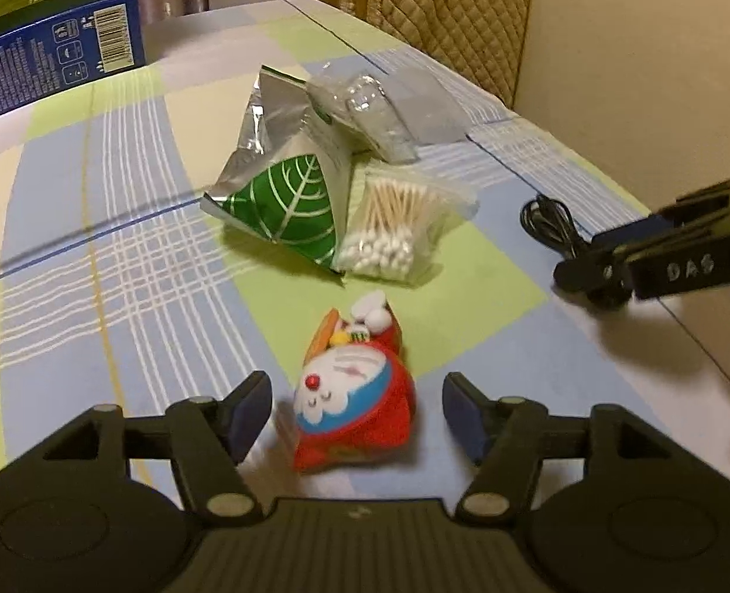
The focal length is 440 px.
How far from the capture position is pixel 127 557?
0.154 ft

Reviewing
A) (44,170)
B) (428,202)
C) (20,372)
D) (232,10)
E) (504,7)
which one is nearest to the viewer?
(20,372)

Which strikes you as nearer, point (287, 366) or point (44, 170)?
point (287, 366)

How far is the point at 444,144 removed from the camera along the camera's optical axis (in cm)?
33.2

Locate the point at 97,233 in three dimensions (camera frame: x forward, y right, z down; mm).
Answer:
(238, -169, -38)

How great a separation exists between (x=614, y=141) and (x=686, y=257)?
761 millimetres

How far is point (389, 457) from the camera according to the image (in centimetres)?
17.3

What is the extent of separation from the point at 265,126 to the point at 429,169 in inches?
4.76

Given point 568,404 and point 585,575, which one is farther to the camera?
point 568,404

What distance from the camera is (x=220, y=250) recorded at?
0.24 m

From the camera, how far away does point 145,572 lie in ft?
0.15

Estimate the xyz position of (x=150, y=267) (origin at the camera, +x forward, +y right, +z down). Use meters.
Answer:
(0.226, -0.121, -0.015)

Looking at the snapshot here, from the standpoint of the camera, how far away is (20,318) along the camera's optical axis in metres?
0.19

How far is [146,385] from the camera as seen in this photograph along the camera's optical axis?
18.2cm

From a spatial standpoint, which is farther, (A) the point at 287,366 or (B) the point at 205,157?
(B) the point at 205,157

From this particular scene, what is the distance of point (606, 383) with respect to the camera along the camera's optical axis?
201mm

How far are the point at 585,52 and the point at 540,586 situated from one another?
93.4 cm

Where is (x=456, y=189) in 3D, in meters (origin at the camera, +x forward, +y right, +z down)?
(0.295, 0.064, -0.074)

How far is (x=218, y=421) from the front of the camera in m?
0.10

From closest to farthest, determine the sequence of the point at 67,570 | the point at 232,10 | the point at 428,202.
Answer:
the point at 67,570 → the point at 428,202 → the point at 232,10

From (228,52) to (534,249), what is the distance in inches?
15.42

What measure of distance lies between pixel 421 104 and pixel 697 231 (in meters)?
0.25

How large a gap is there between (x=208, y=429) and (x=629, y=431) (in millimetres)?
89
